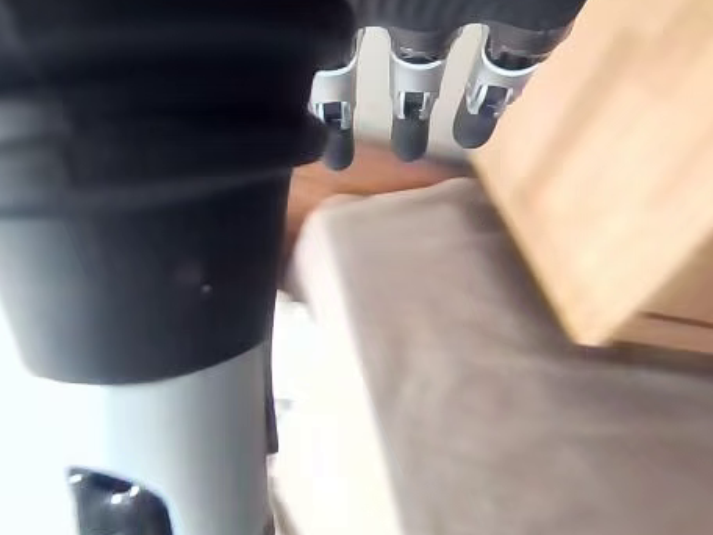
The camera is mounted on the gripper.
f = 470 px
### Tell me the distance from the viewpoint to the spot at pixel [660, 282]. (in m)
0.344m or so.

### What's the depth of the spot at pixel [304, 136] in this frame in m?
Looks like 0.060m.

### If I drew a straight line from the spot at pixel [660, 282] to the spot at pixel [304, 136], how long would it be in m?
~0.364m

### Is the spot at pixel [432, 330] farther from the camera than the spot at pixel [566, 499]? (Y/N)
Y

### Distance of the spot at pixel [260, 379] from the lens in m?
0.073m.

